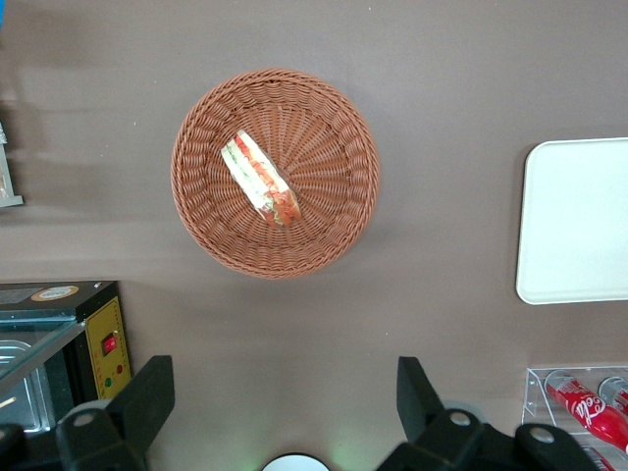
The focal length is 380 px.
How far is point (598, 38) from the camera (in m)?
0.547
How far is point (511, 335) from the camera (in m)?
0.658
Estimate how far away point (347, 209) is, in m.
0.576
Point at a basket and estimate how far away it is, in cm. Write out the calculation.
Pixel: (207, 227)
Edge pixels: (200, 99), (349, 247)
Size in the image = √((349 − 200)² + (247 − 99)²) = 210 px
True size ≈ 29.2 cm
Depth = focal length × true size / size in the image = 380 × 29.2 / 210 = 52.8 cm
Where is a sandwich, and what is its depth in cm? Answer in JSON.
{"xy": [261, 178], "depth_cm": 48.2}
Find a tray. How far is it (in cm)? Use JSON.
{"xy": [578, 221], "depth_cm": 60.8}
